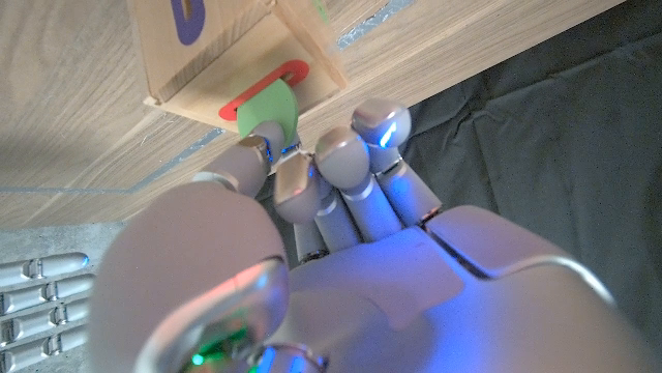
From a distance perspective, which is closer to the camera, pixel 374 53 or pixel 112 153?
pixel 374 53

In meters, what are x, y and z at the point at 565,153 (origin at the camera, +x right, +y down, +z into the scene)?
(0.409, -0.060, 0.392)

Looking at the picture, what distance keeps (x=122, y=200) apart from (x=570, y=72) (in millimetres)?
859

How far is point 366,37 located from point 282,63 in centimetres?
17.6

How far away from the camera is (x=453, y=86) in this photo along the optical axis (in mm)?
452

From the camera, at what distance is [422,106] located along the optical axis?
1.569 feet

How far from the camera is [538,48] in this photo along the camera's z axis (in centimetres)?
39.7

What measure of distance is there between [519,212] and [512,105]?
180 millimetres

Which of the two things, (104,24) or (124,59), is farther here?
(124,59)

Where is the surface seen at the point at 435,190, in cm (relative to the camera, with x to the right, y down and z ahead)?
(22.6, -0.4, 47.1)

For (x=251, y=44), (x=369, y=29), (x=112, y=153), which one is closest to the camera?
(x=251, y=44)

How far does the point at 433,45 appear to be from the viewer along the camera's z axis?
0.998ft

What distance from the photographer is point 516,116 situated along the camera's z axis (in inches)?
16.32

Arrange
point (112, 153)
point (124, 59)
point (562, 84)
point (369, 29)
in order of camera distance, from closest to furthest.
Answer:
1. point (124, 59)
2. point (369, 29)
3. point (112, 153)
4. point (562, 84)

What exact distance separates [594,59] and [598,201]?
21.1 centimetres

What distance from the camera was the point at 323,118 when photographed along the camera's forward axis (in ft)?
1.33

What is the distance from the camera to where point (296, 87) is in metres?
0.15

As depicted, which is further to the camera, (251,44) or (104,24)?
(104,24)

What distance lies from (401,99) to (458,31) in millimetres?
140

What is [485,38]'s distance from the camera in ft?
1.07

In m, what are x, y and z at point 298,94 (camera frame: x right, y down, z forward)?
(-0.018, -0.060, 0.156)

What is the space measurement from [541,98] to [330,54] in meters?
0.46

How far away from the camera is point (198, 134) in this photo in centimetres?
33.5
